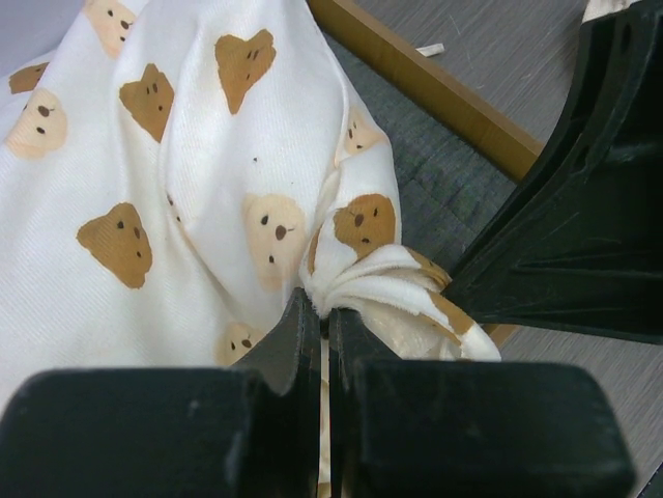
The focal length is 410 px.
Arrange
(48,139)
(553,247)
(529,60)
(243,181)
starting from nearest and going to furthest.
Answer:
(553,247) → (243,181) → (48,139) → (529,60)

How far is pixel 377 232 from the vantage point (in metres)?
0.155

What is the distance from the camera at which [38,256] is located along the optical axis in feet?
0.596

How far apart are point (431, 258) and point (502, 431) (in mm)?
276

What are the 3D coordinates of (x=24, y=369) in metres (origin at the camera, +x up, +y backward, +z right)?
(-0.048, -0.163, -0.125)

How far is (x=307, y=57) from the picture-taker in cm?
20.4

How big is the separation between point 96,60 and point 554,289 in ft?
0.912

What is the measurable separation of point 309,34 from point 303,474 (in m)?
0.208

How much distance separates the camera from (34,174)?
0.673 feet

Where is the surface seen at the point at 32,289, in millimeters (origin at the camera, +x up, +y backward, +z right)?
(-17, -172, -129)

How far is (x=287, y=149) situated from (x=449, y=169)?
0.166m

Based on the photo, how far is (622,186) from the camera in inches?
4.80

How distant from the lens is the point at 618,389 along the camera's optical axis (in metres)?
0.331

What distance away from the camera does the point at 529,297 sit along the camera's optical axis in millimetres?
151

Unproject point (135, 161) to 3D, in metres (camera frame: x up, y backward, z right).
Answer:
(0.049, -0.223, -0.109)

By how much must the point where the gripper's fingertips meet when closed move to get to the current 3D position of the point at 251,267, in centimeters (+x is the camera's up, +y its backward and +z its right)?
(1.1, -3.1, -3.3)

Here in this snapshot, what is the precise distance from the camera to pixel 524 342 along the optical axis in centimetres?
34.5

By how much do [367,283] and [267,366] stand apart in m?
0.059

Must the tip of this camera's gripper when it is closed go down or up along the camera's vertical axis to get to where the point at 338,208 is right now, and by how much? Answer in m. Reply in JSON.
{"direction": "up", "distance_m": 0.035}

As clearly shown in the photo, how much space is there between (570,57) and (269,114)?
1.246 feet

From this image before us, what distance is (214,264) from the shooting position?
197mm

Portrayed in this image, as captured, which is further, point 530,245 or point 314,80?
point 314,80

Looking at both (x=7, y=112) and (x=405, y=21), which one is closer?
(x=7, y=112)

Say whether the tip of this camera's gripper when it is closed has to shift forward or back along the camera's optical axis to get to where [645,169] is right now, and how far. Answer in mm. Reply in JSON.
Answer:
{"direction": "back", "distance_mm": 32}

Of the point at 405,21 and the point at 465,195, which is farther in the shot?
the point at 405,21

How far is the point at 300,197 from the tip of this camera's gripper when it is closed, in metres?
0.046

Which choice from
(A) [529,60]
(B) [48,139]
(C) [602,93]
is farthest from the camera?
(A) [529,60]
